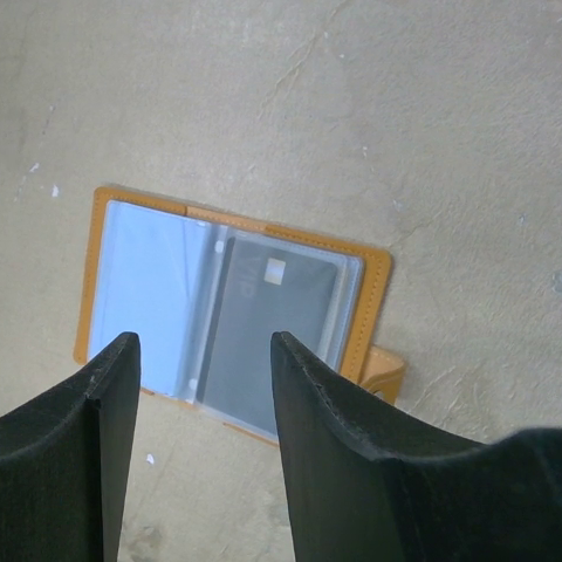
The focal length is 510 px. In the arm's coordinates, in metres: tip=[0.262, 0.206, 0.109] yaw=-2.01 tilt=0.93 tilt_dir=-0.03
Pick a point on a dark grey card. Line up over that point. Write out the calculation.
Dark grey card: at (278, 281)
Going straight down, the gripper lands at: (303, 310)
Gap right in the image ≈ -0.012 m
Gap up in the image ≈ 0.013 m
Image right, in the arm's axes = (cos(yaw), sin(yaw)) = (cos(-2.01), sin(-2.01)) = (-0.425, -0.905)
Image up, in the arm's axes = (-sin(yaw), cos(yaw)) = (0.905, -0.425)
Move = gap right · image right + gap up · image up = -0.012 · (-0.425, -0.905) + 0.013 · (0.905, -0.425) = (0.017, 0.005) m
New position = tip + move = (0.262, 0.206) + (0.017, 0.005) = (0.279, 0.211) m
Length of the move = √(0.017² + 0.005²) = 0.018 m
Lined up before the move (within 0.02 m)? 0.018 < 0.02, so yes
